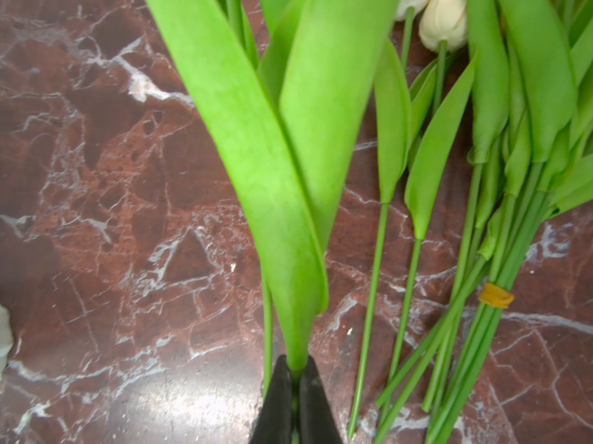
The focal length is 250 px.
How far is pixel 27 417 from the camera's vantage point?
21.6 centimetres

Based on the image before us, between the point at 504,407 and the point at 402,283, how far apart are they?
10.7 centimetres

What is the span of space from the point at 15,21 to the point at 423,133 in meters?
0.375

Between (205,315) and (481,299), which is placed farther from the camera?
(205,315)

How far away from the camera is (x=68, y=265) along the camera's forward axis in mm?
217

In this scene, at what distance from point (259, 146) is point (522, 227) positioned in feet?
0.585

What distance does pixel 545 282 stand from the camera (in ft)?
0.592

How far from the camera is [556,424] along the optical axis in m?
0.177

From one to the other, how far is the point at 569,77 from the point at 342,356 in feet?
0.689

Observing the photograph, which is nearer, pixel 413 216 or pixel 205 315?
pixel 413 216

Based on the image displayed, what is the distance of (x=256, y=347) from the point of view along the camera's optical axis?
0.198 m

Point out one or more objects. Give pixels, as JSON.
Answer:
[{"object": "single tulip", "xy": [285, 191]}, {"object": "orange rubber band", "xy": [496, 295]}]

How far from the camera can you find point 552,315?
0.588ft

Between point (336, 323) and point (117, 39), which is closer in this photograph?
point (336, 323)

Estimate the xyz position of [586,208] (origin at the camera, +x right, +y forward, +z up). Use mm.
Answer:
(203, 179, 9)

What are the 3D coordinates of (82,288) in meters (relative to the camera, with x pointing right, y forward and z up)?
(-0.187, 0.215, -0.054)

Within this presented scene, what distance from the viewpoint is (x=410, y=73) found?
193mm

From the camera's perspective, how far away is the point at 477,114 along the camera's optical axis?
16.4 centimetres
